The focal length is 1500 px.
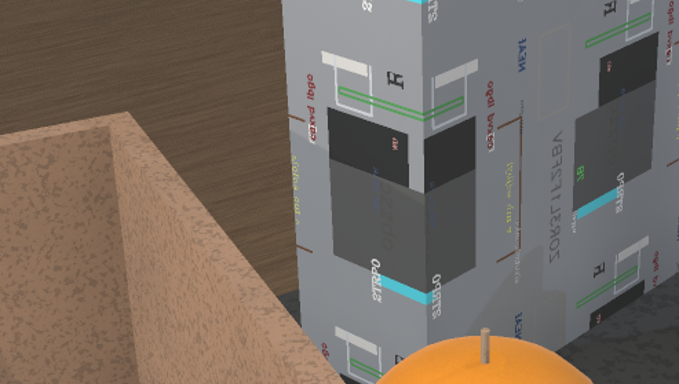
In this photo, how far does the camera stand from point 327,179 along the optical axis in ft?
1.646

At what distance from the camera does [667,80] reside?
1.823ft

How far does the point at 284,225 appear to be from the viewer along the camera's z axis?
207.9 cm

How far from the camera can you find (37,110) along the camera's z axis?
8.200 ft

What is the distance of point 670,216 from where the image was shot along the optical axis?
0.586 metres

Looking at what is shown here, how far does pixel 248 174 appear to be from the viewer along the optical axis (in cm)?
223.7

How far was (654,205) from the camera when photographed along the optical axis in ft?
1.887

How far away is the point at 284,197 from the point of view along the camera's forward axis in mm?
2159

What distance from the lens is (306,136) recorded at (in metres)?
0.502
